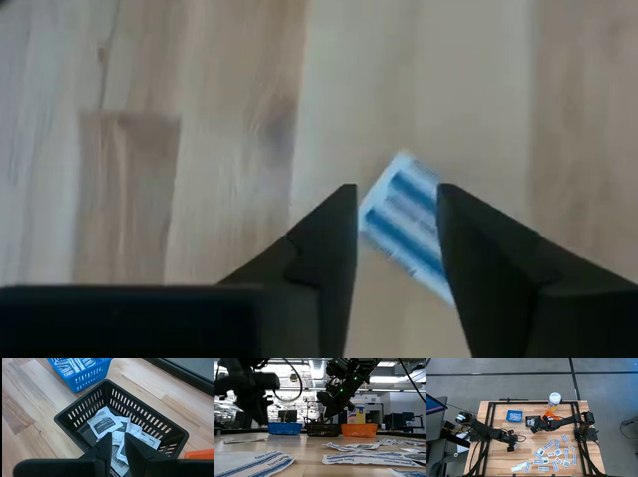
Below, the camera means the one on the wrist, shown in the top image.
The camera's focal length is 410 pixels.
Question: Are my fingertips within 0.016 m of the bandage strip at pixel [400, 223]?
Answer: No

